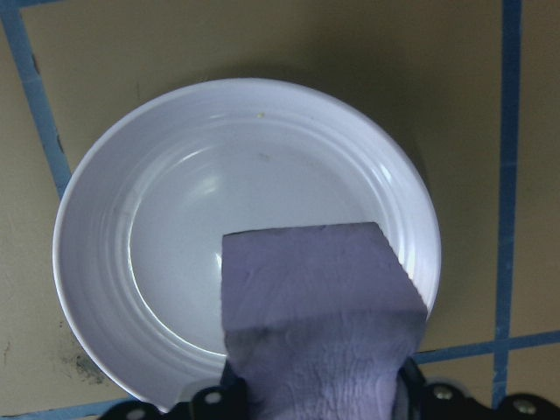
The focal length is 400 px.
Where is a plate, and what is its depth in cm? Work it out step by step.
Location: (219, 157)
Edges: (58, 292), (408, 159)
Size in the image = sqrt((408 - 58)^2 + (292 - 159)^2) = 374 px
Physical size ≈ 19.0 cm
Depth = focal length * physical size / size in the image = 400 * 19.0 / 374 = 20.3 cm
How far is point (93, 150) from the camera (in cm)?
18.6
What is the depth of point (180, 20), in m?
0.195
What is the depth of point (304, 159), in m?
0.217
